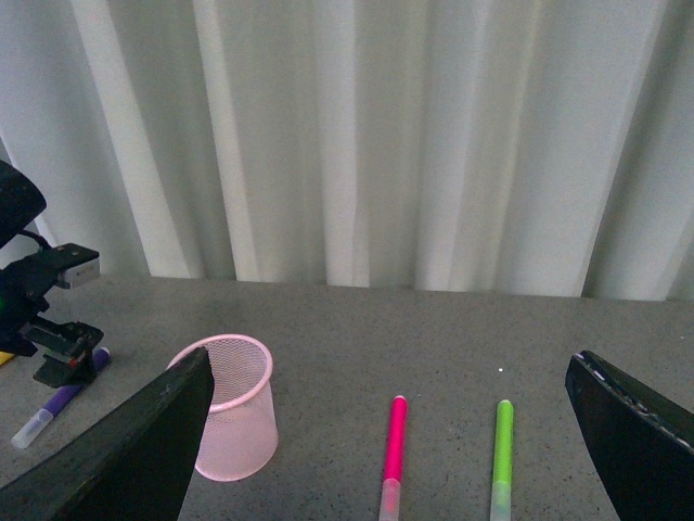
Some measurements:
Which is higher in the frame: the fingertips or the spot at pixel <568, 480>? In the frame, the fingertips appear higher than the spot at pixel <568, 480>.
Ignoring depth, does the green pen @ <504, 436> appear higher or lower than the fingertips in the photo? In the photo, the green pen @ <504, 436> appears lower than the fingertips.
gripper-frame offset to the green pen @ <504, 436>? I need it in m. The hand-frame displacement from the fingertips to the green pen @ <504, 436> is 0.139 m right, 0.270 m down and 0.192 m forward.
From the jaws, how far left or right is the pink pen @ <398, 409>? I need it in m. 0.043 m right to line up with the pink pen @ <398, 409>.
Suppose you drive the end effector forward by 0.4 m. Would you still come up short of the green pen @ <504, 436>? no
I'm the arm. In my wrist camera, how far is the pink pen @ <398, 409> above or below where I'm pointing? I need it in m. I'd say 0.275 m down.
